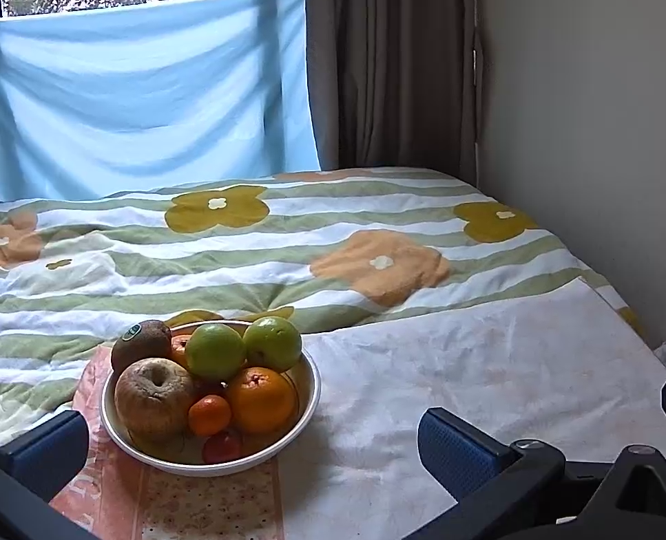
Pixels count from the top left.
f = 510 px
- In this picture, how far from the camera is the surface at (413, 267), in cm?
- about 106 cm
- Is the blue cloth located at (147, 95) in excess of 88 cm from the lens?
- yes
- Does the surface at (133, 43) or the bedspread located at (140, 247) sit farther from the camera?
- the surface at (133, 43)
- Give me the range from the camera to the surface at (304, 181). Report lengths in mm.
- about 1443 mm
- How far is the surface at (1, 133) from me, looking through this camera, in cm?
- about 142 cm
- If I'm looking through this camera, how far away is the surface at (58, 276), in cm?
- about 100 cm
